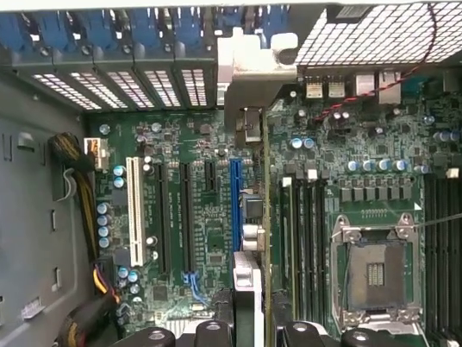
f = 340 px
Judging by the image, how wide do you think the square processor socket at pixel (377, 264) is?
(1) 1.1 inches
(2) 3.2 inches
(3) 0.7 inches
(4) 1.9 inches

4

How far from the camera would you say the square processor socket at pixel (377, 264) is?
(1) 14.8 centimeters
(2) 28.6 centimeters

2

